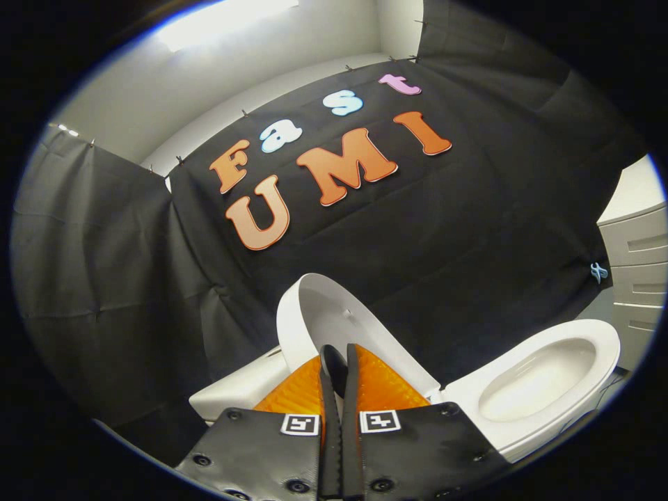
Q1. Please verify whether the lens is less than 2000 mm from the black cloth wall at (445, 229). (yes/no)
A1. Yes.

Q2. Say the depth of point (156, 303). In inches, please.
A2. About 30.6 in.

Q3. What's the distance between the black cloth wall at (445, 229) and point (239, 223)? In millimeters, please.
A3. About 940 mm.

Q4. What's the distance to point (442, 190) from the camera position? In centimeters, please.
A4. About 84.7 cm.

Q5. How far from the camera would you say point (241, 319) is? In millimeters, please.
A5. About 1012 mm.

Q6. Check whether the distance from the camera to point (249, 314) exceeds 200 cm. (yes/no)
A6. No.

